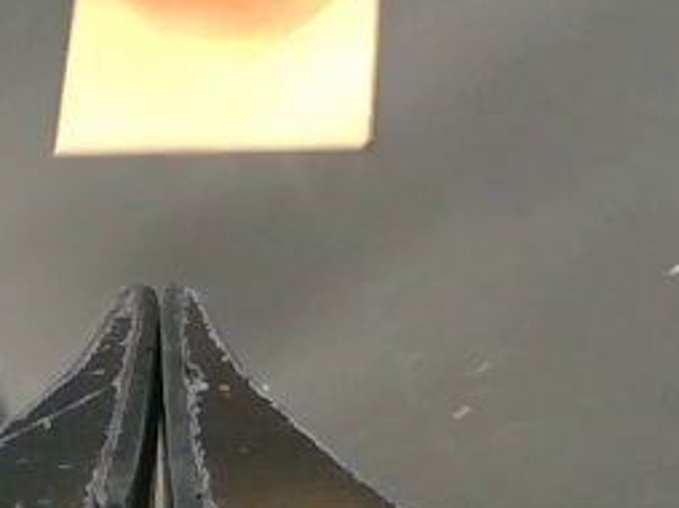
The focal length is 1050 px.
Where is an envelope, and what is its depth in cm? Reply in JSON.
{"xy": [220, 41], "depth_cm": 53.3}
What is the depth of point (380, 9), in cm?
50.7
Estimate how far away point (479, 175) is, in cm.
46.8
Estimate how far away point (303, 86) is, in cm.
50.9
